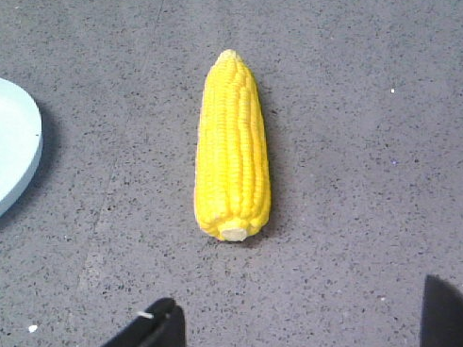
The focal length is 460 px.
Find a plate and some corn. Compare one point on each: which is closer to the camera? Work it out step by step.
Plate: pixel (20, 123), depth ≈ 38.6 cm
Corn: pixel (231, 165), depth ≈ 30.8 cm
Depths: 30.8 < 38.6
Closer: corn
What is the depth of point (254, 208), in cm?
29.9
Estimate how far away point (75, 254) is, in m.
0.32
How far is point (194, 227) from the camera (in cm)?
33.3
